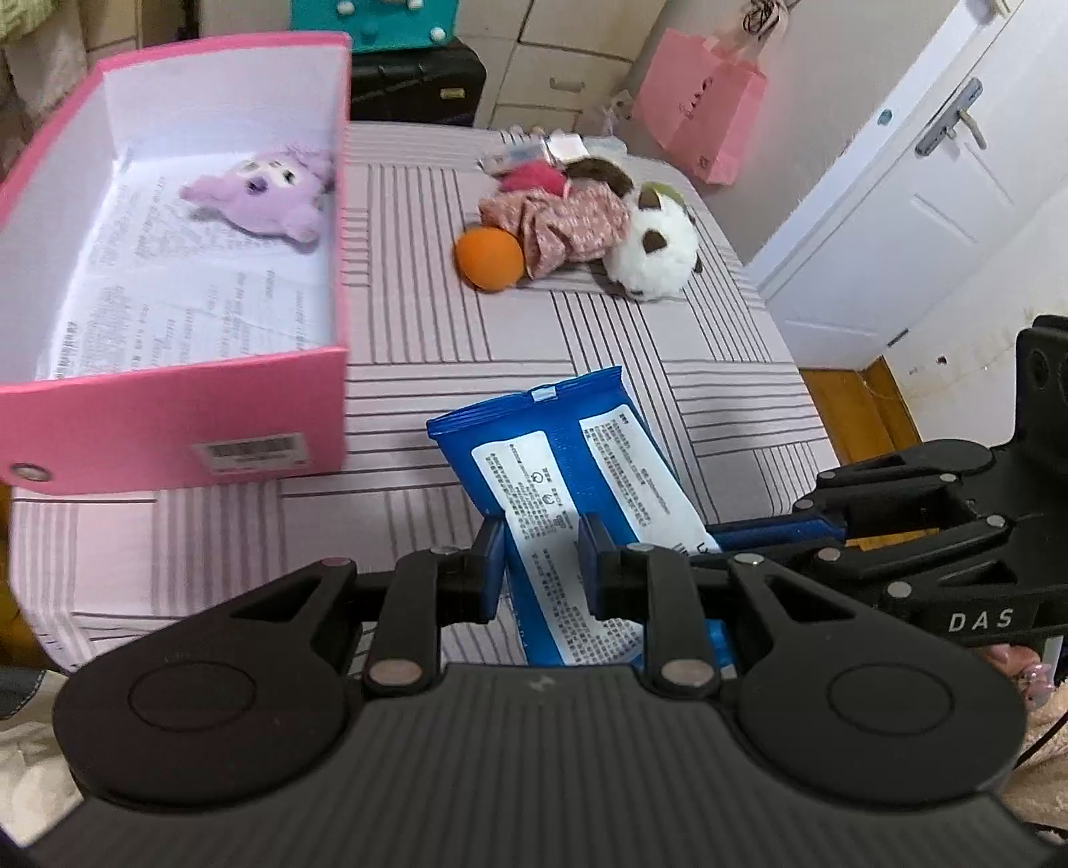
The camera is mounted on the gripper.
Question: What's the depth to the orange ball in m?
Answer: 0.304 meters

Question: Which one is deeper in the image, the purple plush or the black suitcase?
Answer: The black suitcase

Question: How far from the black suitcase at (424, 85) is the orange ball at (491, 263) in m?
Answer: 0.681 meters

